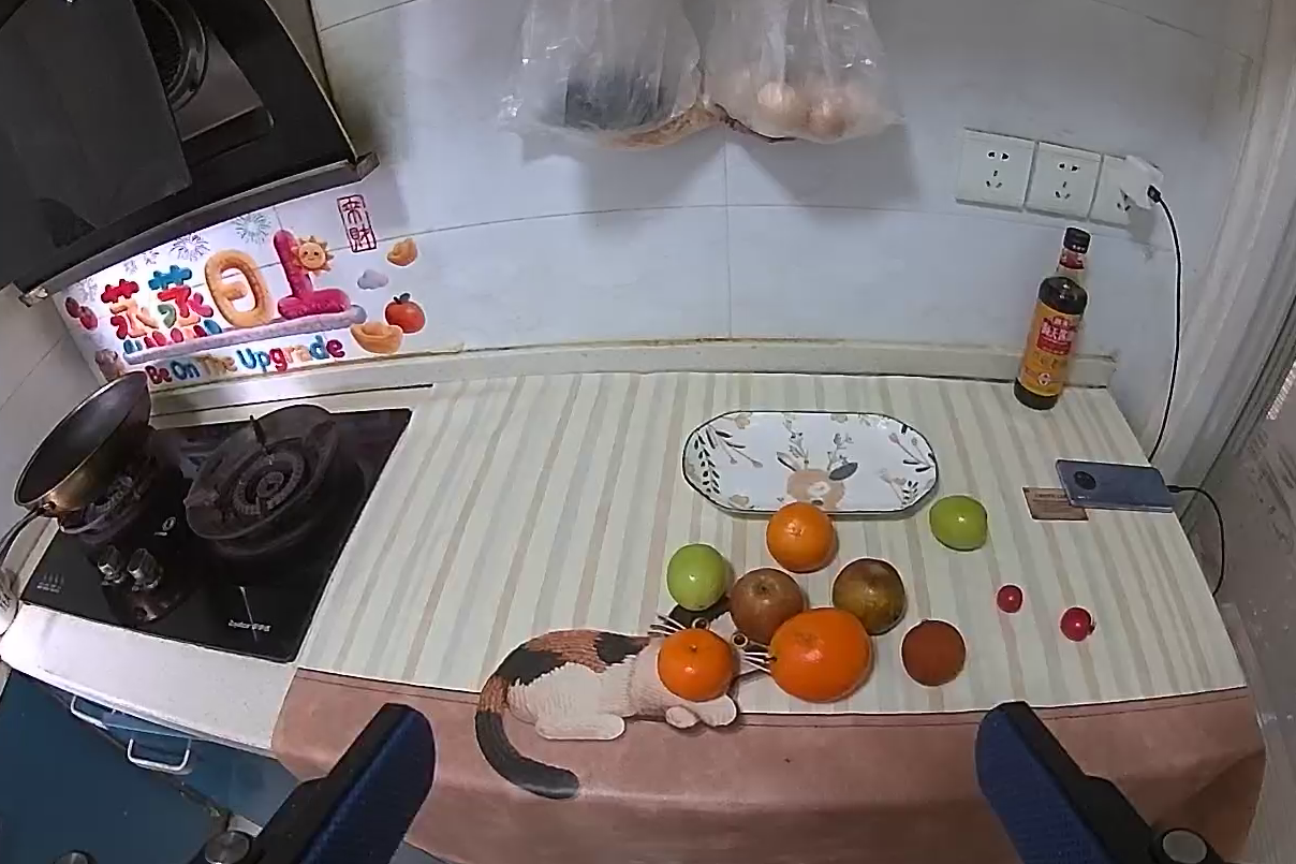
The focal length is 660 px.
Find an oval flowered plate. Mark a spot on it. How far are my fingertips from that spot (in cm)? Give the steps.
Where the fingertips would meet: at (702, 684), depth ≈ 13.1 cm
Oval flowered plate: at (811, 459), depth ≈ 73.7 cm
Forward = object depth - fingertip depth = 73.7 - 13.1 = 60.6 cm
Right of the fingertips ≈ 12.3 cm
Down from the fingertips ≈ -9.5 cm
Total distance = √(forward² + right² + down²) = √(60.6² + 12.3² + (-9.5)²) = 62.6 cm
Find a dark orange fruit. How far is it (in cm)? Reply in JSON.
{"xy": [933, 652], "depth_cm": 53.0}
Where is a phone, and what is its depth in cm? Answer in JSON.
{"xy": [1116, 488], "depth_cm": 68.6}
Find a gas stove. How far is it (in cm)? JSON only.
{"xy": [216, 515], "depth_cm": 69.0}
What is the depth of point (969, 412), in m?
0.794
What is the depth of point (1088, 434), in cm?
76.1
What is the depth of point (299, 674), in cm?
57.4
